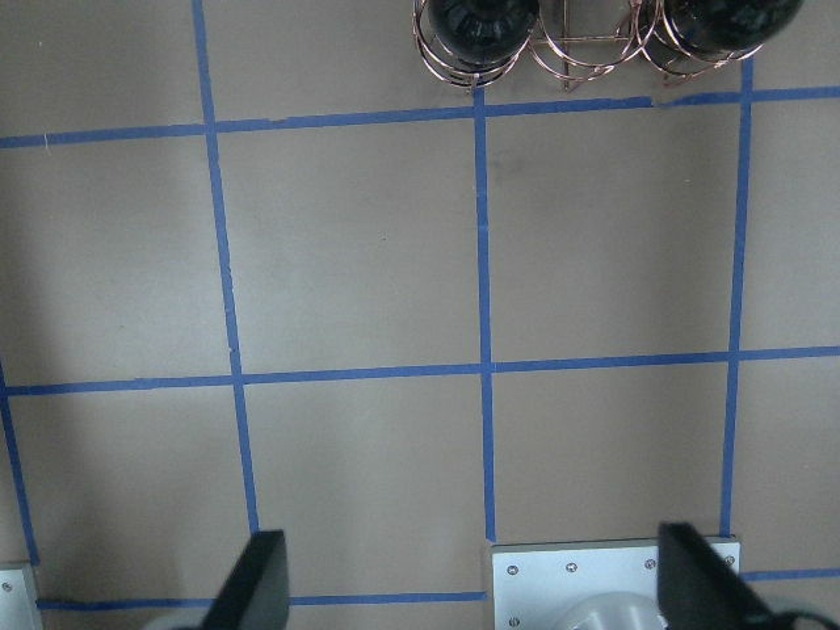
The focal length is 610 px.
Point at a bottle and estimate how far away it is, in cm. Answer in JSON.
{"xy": [482, 32], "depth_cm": 37.6}
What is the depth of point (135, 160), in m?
0.56
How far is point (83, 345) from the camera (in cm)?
59.2
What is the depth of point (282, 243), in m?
0.57
